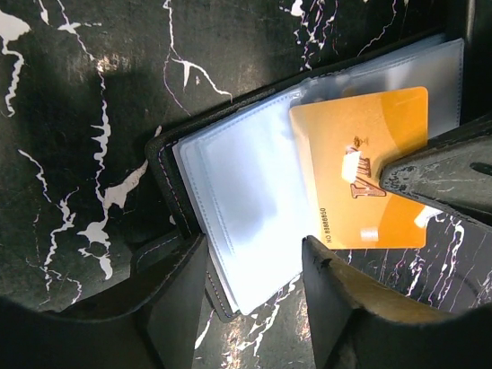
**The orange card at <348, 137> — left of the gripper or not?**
no

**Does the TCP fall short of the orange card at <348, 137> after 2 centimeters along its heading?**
yes

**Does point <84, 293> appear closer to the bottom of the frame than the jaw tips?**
yes

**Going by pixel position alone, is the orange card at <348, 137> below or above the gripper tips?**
above

